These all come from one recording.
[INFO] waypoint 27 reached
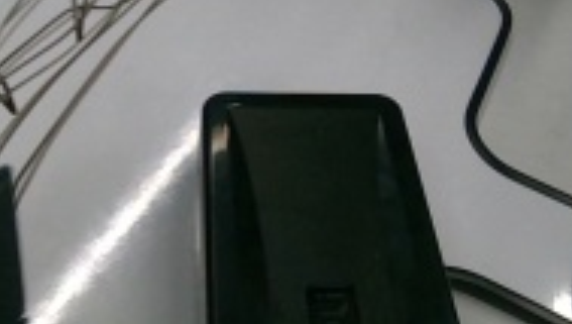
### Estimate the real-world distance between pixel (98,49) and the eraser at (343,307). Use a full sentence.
Measured point to point, pixel (98,49) and the eraser at (343,307) are 11.9 cm apart.

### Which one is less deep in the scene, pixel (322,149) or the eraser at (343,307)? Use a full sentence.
Of the two, pixel (322,149) and the eraser at (343,307), the one nearest the camera is the eraser at (343,307).

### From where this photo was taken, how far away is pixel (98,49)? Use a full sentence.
Pixel (98,49) appears at a camera distance of 20.0 cm.

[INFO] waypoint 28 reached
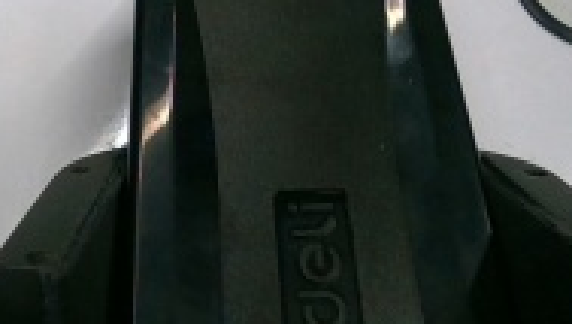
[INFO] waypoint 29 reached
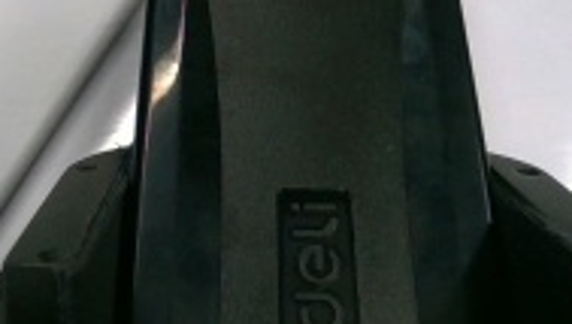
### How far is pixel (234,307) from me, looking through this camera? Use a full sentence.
Measured from the camera, pixel (234,307) is 7.2 cm away.

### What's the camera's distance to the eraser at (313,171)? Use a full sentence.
The estimated depth of the eraser at (313,171) from the camera is 8.0 cm.

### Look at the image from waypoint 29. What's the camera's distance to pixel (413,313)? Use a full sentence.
Relative to the camera, pixel (413,313) sits at a depth of 7.4 cm.

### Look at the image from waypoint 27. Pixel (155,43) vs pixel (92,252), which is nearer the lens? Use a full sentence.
Checking pixel (155,43) against pixel (92,252), the one with less depth is pixel (92,252).

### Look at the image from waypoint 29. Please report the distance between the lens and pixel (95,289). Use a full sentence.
The z-distance from the camera to pixel (95,289) is 6.8 cm.

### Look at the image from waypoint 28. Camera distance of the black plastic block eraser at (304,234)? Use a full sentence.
The black plastic block eraser at (304,234) appears at a camera distance of 7.6 cm.

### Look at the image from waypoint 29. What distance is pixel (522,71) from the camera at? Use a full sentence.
The camera sees pixel (522,71) at a depth of 13.8 cm.

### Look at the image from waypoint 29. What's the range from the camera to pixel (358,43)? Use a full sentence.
As far as I can tell, pixel (358,43) is 8.9 cm from the camera.

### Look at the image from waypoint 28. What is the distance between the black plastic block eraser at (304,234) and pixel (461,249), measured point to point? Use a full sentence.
From the black plastic block eraser at (304,234) to pixel (461,249) it is 1.8 cm.

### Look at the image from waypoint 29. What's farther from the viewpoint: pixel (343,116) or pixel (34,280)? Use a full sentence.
When pixel (343,116) and pixel (34,280) are compared by camera distance, the farther is pixel (343,116).

